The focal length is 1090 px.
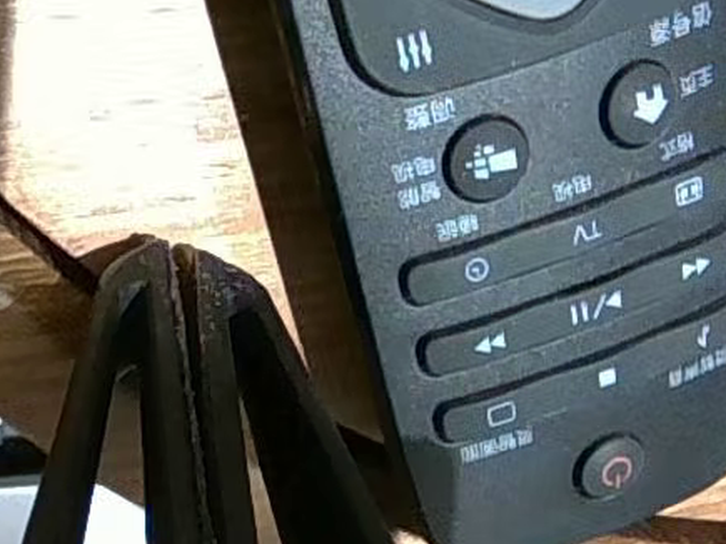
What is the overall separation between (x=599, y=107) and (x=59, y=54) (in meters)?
0.056

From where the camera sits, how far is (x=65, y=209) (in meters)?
0.117

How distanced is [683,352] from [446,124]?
4.3 cm

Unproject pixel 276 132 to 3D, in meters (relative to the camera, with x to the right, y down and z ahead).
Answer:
(-0.010, -0.016, 0.124)

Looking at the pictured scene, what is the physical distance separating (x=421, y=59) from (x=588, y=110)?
2.0cm

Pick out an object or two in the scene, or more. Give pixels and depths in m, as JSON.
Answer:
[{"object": "black remote", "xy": [524, 120], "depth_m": 0.115}, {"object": "round wooden bedside table", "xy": [55, 37], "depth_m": 0.113}]

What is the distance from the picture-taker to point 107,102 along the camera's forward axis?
0.383ft

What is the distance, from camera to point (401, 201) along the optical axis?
11.3 centimetres

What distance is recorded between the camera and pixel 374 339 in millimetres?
119

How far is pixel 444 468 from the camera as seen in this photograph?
0.128 meters

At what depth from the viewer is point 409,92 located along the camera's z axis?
0.108 metres

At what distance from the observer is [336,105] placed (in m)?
0.107

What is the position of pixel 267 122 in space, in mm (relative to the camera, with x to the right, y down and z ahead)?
(-11, -17, 123)

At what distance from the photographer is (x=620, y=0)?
4.50 inches

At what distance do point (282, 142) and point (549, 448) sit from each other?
0.151ft
